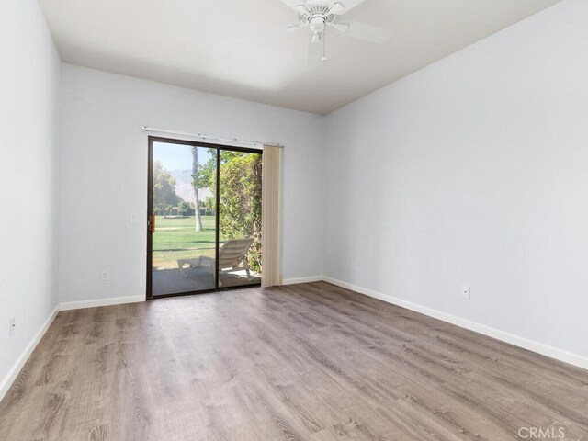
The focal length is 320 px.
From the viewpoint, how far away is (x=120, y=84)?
392 cm

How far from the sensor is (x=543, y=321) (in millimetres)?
2605

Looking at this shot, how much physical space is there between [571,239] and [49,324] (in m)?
4.64

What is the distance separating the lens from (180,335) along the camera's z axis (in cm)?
291

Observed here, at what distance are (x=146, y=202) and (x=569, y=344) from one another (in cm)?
444

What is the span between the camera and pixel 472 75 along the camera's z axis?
314 cm

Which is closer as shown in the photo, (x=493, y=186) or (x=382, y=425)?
(x=382, y=425)

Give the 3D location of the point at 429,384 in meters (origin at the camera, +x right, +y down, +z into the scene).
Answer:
(0.89, 1.08, 2.11)

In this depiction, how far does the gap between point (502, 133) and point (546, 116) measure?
1.13ft

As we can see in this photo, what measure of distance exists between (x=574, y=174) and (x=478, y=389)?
176 centimetres

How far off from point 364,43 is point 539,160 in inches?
74.0

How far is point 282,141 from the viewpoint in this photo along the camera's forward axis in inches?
199

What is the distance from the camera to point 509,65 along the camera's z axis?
9.32ft

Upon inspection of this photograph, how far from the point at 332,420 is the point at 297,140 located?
13.8 ft

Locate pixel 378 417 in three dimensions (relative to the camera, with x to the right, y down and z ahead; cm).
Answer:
(47, 108, 176)

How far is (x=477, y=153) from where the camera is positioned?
309cm

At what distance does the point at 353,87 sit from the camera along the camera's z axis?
4238 millimetres

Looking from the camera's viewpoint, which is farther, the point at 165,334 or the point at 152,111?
the point at 152,111

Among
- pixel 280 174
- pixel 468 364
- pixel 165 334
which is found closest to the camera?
pixel 468 364

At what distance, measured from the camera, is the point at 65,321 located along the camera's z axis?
329cm

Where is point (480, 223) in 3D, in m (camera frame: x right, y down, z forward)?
(1.78, 0.03, 3.06)

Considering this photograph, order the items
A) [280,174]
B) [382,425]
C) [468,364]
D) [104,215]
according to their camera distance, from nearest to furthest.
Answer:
[382,425]
[468,364]
[104,215]
[280,174]

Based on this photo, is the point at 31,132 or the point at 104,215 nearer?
the point at 31,132
